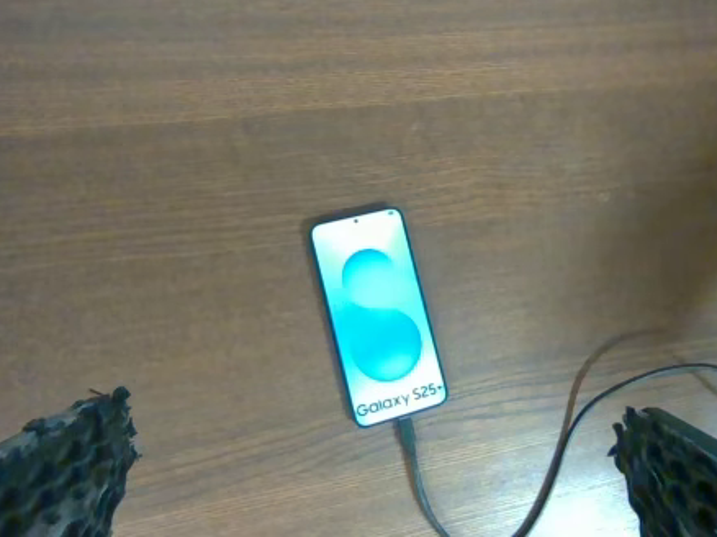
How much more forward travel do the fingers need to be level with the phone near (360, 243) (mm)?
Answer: The phone near (360, 243) is 300 mm ahead.
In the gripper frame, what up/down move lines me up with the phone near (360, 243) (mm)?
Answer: You'd move 109 mm down.
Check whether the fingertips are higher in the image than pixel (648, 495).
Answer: Yes.
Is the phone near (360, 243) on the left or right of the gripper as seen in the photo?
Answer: I'd say left.
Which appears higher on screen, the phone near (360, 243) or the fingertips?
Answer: In the 2D image, the phone near (360, 243) appears higher than the fingertips.
